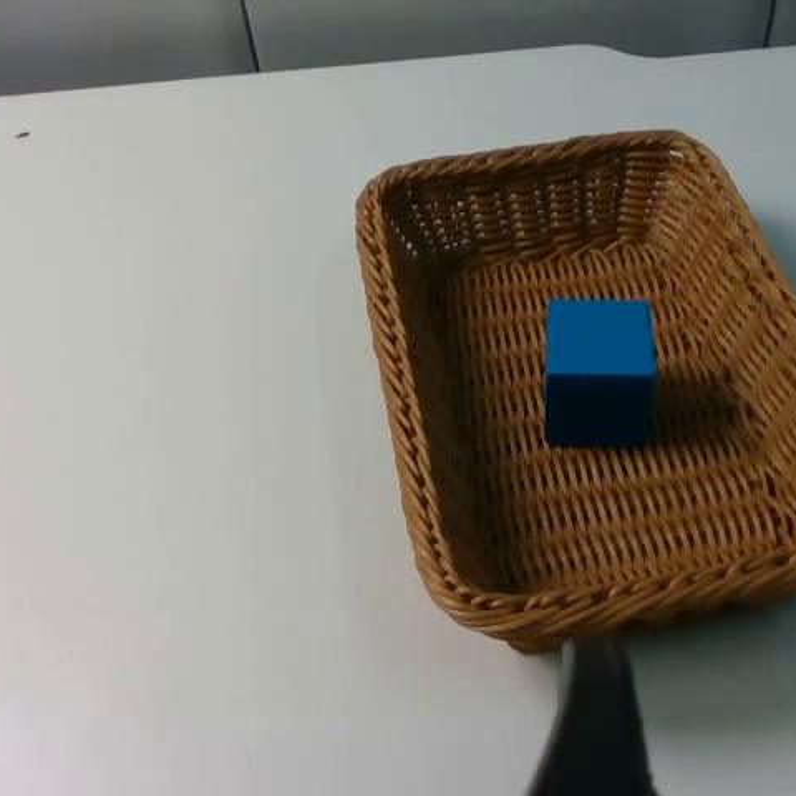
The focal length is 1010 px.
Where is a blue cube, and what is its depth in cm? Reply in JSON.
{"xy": [601, 340], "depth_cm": 47.1}
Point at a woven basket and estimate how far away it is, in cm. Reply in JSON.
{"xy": [770, 490], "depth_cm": 47.7}
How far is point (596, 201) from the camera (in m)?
0.589
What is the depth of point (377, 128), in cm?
71.2
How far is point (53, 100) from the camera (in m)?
0.751
